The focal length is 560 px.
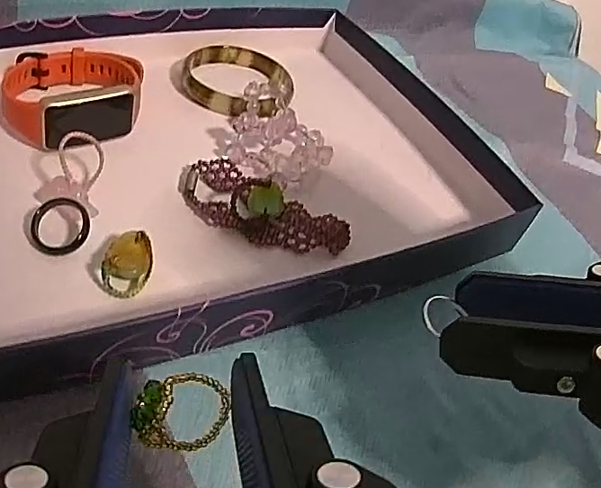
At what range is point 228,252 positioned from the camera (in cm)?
21.1

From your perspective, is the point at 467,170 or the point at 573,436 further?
the point at 467,170

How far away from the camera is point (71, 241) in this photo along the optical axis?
0.626ft

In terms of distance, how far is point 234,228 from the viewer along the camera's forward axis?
0.220m

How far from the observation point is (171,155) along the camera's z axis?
239mm

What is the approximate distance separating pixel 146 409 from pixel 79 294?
0.072 meters

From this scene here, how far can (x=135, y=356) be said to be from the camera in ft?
0.519

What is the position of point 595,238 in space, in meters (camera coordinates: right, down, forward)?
(0.180, -0.003, 0.301)

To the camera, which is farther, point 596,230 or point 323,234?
point 596,230

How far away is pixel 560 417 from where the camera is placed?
20.4 cm

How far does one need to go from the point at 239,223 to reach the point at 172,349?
0.069m

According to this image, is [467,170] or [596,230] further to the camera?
[596,230]

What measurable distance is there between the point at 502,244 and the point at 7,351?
21.1cm

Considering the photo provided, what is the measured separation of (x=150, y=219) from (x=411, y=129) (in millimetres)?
165

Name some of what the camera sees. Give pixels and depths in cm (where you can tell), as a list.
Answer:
- clear bead bracelet (278,143)
- tortoise bangle (233,76)
- purple beaded bracelet (264,220)
- green stone (181,415)
- orange watch (76,98): 20.9 cm
- black ring (62,229)

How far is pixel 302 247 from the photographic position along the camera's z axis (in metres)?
0.222

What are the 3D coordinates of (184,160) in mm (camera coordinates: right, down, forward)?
(-51, -37, 239)

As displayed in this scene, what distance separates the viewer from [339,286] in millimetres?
189
